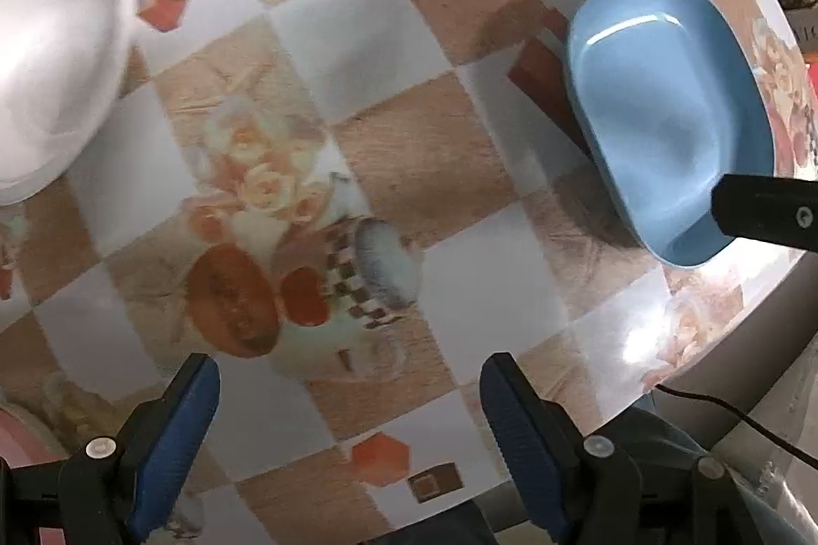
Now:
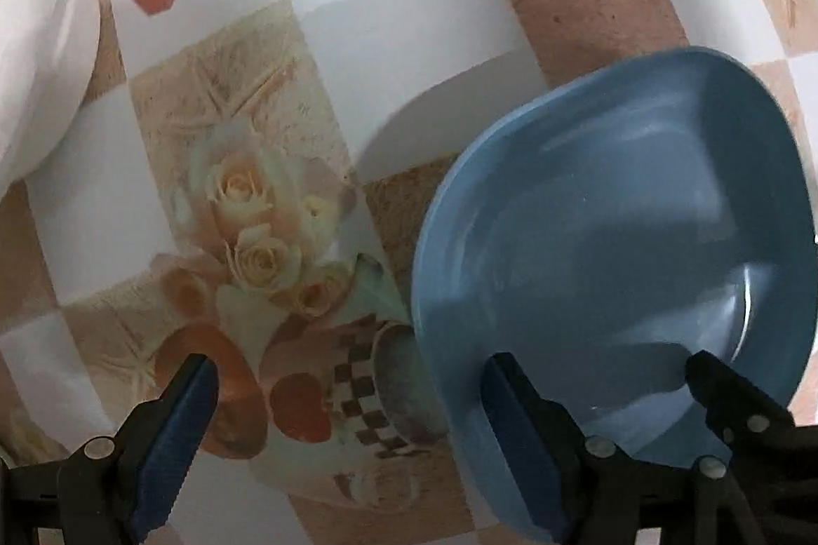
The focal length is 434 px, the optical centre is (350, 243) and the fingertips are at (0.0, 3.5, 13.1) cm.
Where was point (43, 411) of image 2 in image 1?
[81, 365]
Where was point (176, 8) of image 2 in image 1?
[184, 26]
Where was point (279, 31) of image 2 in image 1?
[261, 36]
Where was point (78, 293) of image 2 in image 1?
[119, 243]
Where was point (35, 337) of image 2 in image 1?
[75, 293]
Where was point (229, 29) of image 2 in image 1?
[225, 38]
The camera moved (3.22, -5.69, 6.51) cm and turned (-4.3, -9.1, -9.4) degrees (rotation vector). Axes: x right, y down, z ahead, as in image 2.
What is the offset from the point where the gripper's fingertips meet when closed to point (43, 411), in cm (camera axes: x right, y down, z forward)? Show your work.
In image 1: (81, 365)
Lens distortion: too large to triangulate
Depth by eye: about 17.3 cm
Right of the camera: about -16.2 cm
Down from the camera: about 8.8 cm
From the fingertips = (right, down, depth) - fingertips = (-16.2, 8.8, 17.3) - (0.0, 3.5, 13.1) = (-16.2, 5.3, 4.2) cm
Between the fingers? no
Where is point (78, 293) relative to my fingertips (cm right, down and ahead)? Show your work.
In image 1: (119, 243)
Lens distortion: too large to triangulate
Depth by eye: about 15.9 cm
Right of the camera: about -11.7 cm
Down from the camera: about 2.1 cm
From the fingertips = (right, down, depth) - fingertips = (-11.7, 2.1, 15.9) - (0.0, 3.5, 13.1) = (-11.7, -1.4, 2.8) cm
Between the fingers? no
